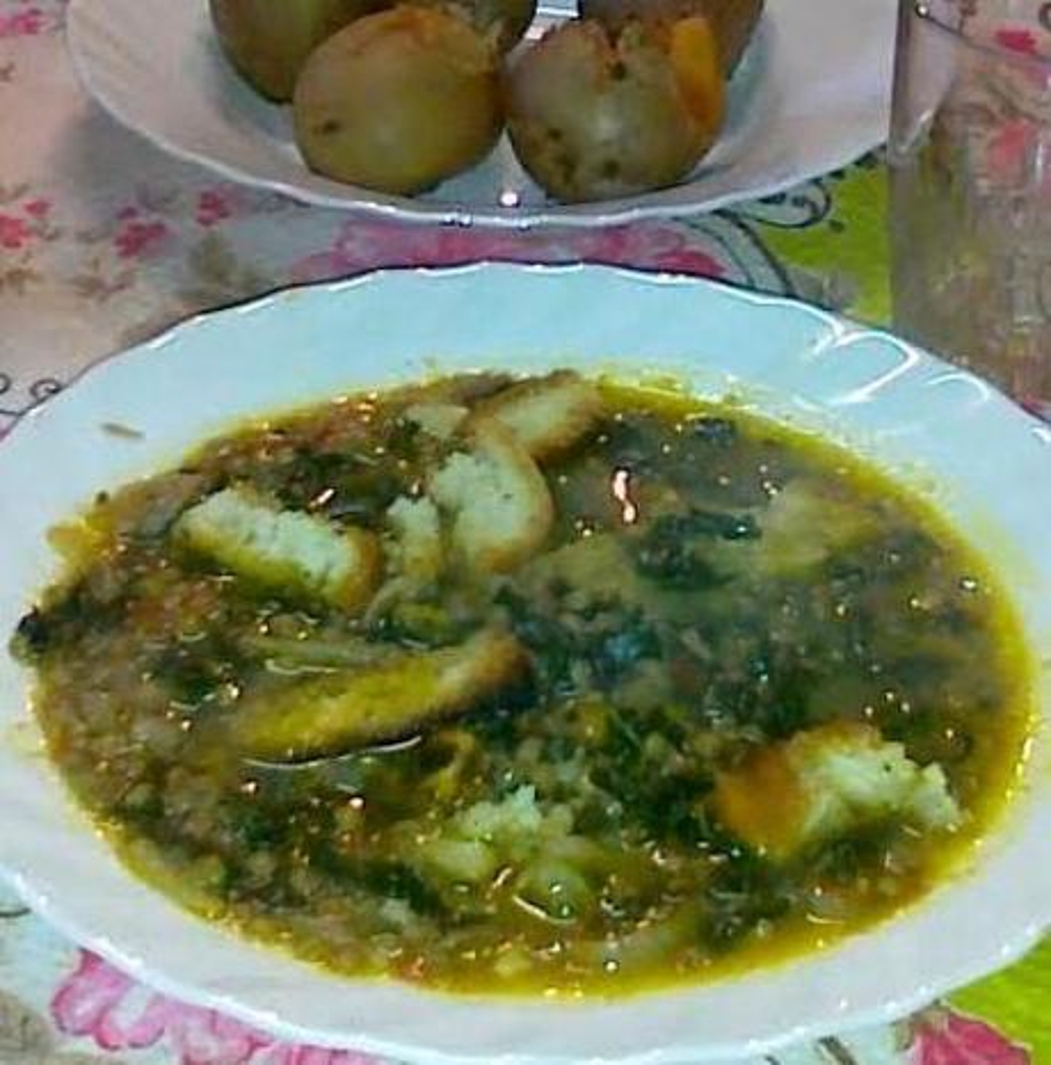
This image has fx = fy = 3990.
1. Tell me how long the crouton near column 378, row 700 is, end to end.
6.0 cm
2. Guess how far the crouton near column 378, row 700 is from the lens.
78.5 cm
